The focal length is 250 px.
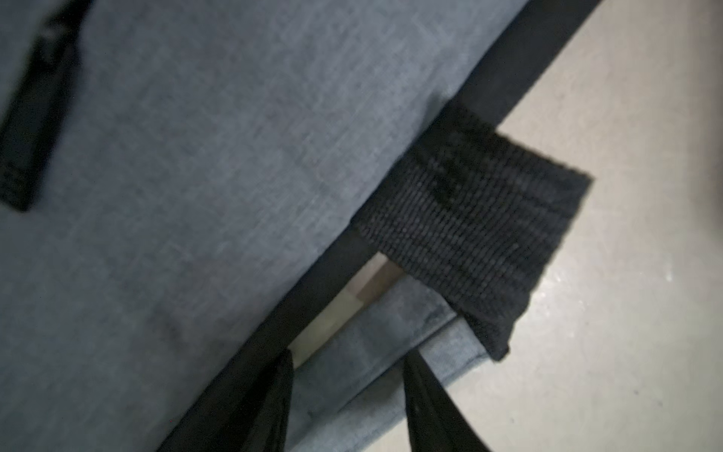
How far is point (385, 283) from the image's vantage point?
3.45 inches

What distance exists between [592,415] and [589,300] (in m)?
0.044

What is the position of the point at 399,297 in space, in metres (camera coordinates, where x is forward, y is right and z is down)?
(0.086, 0.016, 0.025)

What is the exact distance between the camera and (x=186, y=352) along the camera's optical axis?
0.278 feet

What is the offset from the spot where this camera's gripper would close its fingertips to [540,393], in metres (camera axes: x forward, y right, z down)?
(0.001, 0.072, 0.011)

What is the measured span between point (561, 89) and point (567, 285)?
0.063m

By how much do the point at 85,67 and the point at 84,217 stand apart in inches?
1.56

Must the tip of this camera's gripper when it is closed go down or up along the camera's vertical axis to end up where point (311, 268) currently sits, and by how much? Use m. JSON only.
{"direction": "up", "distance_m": 0.036}

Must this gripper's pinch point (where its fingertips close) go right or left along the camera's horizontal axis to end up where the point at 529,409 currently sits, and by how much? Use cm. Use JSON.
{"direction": "right", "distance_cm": 6.9}

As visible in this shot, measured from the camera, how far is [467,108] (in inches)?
2.66

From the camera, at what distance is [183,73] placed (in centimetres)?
6.8

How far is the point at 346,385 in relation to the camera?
0.298 ft

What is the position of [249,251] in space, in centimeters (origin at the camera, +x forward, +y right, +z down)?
(7.7, -3.1, 0.9)

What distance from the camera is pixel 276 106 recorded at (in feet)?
0.226

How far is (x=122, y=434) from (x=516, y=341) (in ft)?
0.475

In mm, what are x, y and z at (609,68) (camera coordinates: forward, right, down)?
(79, 81, -44)

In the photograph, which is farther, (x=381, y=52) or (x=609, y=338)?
(x=609, y=338)

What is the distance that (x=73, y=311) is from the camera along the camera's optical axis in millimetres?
81

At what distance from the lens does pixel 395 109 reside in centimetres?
6.8

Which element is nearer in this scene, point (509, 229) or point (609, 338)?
point (509, 229)

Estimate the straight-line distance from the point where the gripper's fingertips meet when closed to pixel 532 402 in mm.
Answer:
71

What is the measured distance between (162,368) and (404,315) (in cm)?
8.4

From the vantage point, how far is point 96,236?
0.252ft

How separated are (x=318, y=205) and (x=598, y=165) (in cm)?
9.3

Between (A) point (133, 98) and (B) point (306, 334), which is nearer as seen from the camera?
(A) point (133, 98)
